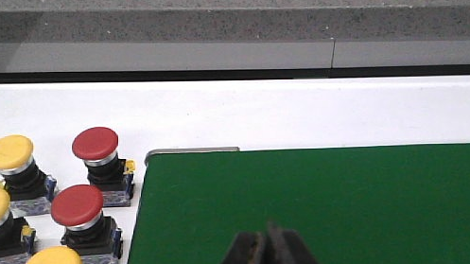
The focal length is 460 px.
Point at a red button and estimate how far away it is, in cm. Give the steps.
Pixel: (95, 143)
Edges: (73, 143), (117, 143)
Size in the image = 117 - 73 = 44 px
Physical size ≈ 3.7 cm
Distance from the camera = focal length · physical size / size in the image = 460 · 3.7 / 44 = 38.7 cm
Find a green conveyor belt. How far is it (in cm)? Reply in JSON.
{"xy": [447, 230], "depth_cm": 33.2}
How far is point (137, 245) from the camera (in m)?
0.330
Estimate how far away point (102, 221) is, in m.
0.368
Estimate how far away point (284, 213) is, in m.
0.346
